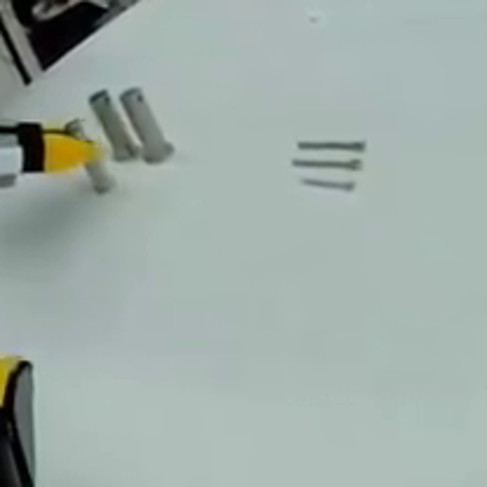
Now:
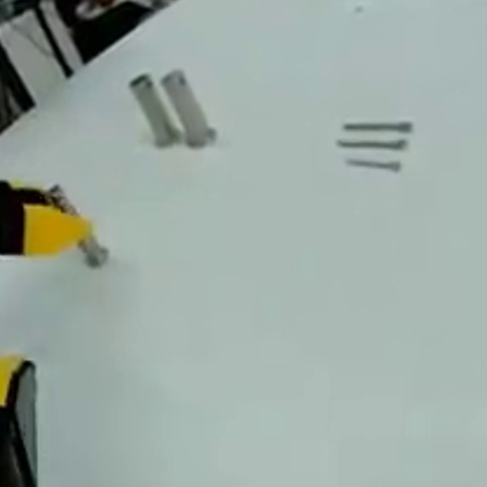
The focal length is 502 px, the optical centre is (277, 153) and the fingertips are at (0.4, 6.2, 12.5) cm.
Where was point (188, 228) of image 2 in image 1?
[148, 247]
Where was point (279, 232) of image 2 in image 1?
[238, 252]
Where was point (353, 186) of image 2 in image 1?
[311, 205]
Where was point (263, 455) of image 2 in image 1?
[231, 468]
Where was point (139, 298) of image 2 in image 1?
[102, 317]
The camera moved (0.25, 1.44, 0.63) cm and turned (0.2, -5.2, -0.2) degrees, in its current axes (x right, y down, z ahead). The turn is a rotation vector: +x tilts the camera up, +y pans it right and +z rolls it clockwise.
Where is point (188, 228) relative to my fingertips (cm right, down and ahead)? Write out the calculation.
In image 1: (148, 247)
Lens distortion: too large to triangulate
Depth by eye: about 32.8 cm
Right of the camera = (x - centre x) * depth / focal length = (188 - 277) * 32.8 / 502 = -5.8 cm
Down from the camera = (y - centre y) * depth / focal length = (228 - 153) * 32.8 / 502 = 4.9 cm
Offset = (right, down, depth) - fingertips = (-5.8, 4.9, 32.8) - (0.4, 6.2, 12.5) = (-6.2, -1.3, 20.3) cm
Between the fingers? no
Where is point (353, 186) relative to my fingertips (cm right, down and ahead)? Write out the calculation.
In image 1: (311, 205)
Lens distortion: small
With the camera's turn undone = (311, 205) rotated by (-0.2, 5.2, 0.2) degrees = (357, 208)
Parallax in y = 208 - 186 = 22 px
Pixels from centre = 208 - 153 = 55 px
Depth = (focal length * move down - pixels from centre * move ahead) / parallax = (502 * 1.44 - 55 * 0.63) / 22 = (722.88 - 34.65) / 22 = 688.23 / 22 = 31.3 cm
Right of the camera = (x - centre x) * depth / focal length = (353 - 277) * 31.3 / 502 = 4.7 cm
Down from the camera = (y - centre y) * depth / focal length = (186 - 153) * 31.3 / 502 = 2.1 cm
Offset = (right, down, depth) - fingertips = (4.7, 2.1, 31.3) - (0.4, 6.2, 12.5) = (4.3, -4.1, 18.8) cm
Between the fingers? no
